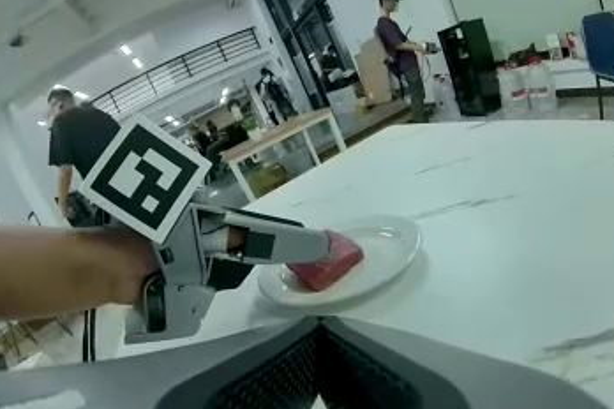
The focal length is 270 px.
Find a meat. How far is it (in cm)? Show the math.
Pixel: (332, 263)
Opposite edges: (300, 283), (352, 240)
Apparent span = sqrt((352 - 300)**2 + (283 - 240)**2) = 67 px
Actual span ~ 6.3 cm
Distance = focal length * actual span / apparent span = 270 * 6.3 / 67 = 25.4 cm
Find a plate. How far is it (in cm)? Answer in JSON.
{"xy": [396, 247], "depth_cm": 25.2}
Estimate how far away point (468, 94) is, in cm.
288.9
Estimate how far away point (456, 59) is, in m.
2.802
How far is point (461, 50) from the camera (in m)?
2.675
